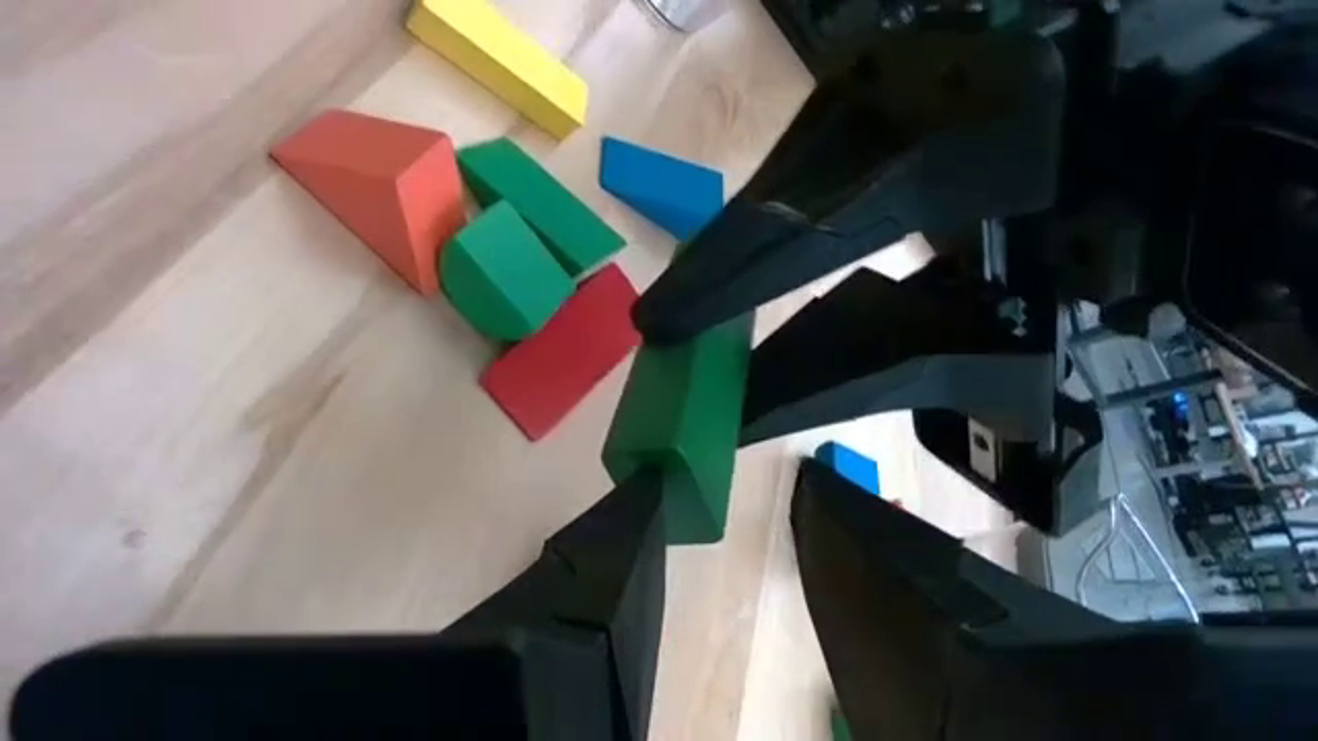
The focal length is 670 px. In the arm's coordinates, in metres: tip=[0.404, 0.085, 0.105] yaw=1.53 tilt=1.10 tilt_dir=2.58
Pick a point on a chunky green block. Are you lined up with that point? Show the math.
Chunky green block: at (505, 175)
Going straight down, the gripper lands at: (704, 495)
Error right in the picture ≈ -0.002 m
Error up in the picture ≈ 0.142 m
Picture right, in the arm's axes = (cos(yaw), sin(yaw)) = (cos(1.53), sin(1.53)) = (0.041, 0.999)
Picture up, in the arm's axes = (-sin(yaw), cos(yaw)) = (-0.999, 0.041)
Move = error right * picture right + error up * picture up = -0.002 * (0.041, 0.999) + 0.142 * (-0.999, 0.041) = (-0.142, 0.004) m
Goal = tip + move = (0.404, 0.085) + (-0.142, 0.004) = (0.262, 0.089) m
Length of the move = sqrt((-0.142)^2 + 0.004^2) = 0.142 m
Lined up (within 0.02 m)? 0.142 >= 0.02, so no
